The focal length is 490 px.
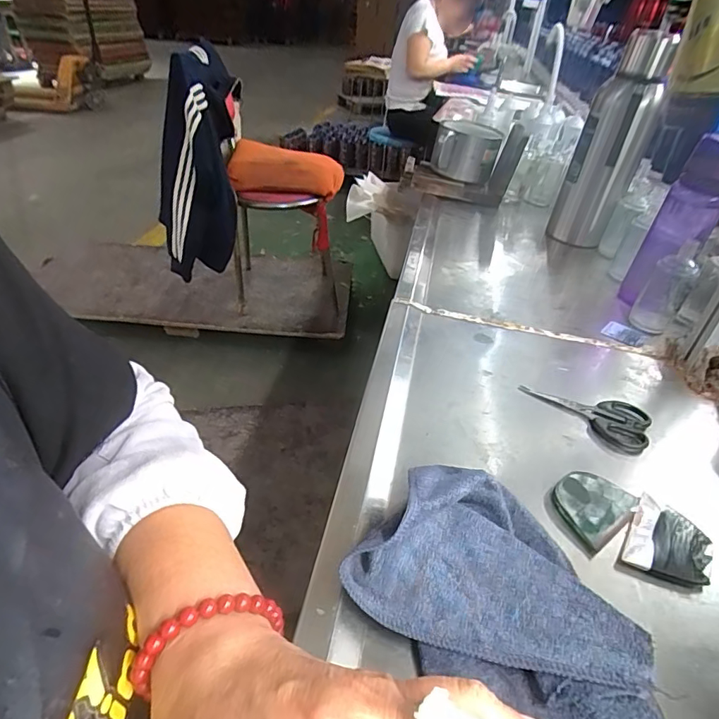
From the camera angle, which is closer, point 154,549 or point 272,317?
point 154,549

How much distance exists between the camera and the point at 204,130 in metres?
1.380

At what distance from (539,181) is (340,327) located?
78.9 centimetres

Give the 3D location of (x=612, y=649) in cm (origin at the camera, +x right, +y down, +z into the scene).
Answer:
(14.5, 16.6, 26.9)

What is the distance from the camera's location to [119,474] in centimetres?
25.8

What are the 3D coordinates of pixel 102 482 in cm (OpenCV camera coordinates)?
(-13.7, 6.6, 25.5)

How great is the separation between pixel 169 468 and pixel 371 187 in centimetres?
202.0

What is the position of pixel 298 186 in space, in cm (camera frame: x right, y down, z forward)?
(-18.8, -53.6, 154.2)

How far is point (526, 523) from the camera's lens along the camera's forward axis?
0.373 meters

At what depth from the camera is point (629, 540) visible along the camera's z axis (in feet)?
1.287

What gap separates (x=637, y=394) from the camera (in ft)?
1.935

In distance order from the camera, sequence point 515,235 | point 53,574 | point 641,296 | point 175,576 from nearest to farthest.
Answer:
1. point 53,574
2. point 175,576
3. point 641,296
4. point 515,235

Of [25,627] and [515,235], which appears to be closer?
[25,627]

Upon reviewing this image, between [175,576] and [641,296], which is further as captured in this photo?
[641,296]

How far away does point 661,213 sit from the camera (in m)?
0.725

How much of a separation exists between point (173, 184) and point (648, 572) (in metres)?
1.456

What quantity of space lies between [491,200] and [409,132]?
164.6cm

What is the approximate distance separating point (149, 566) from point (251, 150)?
5.486 feet

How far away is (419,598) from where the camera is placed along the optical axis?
1.024 ft

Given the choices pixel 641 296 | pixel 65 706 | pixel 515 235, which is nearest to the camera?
pixel 65 706

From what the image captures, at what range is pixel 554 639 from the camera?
0.280 meters

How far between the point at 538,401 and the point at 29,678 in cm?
50.1

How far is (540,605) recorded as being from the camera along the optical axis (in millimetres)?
299
